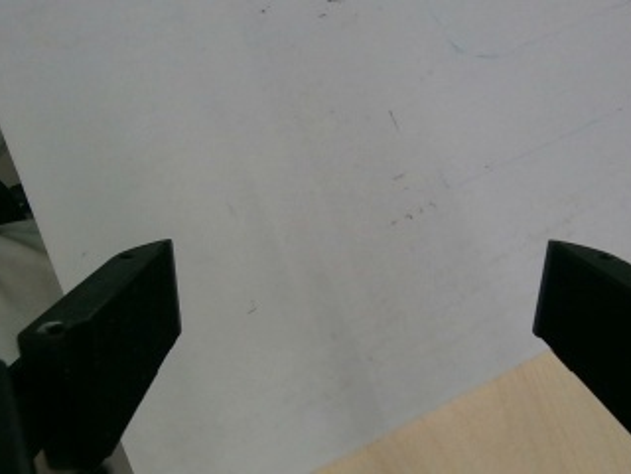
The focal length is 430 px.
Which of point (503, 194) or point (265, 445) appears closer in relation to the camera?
point (265, 445)

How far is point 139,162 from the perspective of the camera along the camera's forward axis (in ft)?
0.903

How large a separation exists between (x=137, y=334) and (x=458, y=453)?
249mm

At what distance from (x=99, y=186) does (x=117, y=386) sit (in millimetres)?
229

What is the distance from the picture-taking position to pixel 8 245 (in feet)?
1.320

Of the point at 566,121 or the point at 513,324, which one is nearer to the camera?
the point at 513,324

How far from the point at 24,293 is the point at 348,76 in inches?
13.41

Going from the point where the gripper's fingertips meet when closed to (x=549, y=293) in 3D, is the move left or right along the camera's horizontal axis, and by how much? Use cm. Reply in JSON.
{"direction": "right", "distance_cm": 4.3}

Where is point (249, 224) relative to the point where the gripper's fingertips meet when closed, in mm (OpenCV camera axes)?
(-51, -15, 162)

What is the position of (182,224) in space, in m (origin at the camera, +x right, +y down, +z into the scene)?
(-0.084, -0.008, 0.272)

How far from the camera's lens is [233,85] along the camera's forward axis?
28.7cm

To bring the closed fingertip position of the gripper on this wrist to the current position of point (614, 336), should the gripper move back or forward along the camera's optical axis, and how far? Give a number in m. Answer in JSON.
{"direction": "back", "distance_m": 0.034}

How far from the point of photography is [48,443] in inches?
2.58

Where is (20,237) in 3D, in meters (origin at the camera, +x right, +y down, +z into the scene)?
(-0.286, 0.001, 0.414)

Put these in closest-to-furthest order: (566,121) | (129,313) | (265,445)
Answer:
(129,313)
(265,445)
(566,121)

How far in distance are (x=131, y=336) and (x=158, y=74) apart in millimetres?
252

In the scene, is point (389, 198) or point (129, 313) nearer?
point (129, 313)

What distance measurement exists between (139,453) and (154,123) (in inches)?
8.00

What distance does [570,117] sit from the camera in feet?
0.992

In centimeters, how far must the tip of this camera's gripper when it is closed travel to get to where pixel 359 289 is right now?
16.5

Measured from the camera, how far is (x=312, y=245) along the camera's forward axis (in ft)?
0.904

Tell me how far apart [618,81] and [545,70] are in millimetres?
56

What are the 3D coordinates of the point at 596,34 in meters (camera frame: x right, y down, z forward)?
(0.208, -0.150, 0.314)

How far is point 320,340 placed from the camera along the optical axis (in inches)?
10.53

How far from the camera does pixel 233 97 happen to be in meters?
0.286

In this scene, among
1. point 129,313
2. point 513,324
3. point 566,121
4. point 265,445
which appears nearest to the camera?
point 129,313

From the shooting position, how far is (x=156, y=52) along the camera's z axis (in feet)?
0.940
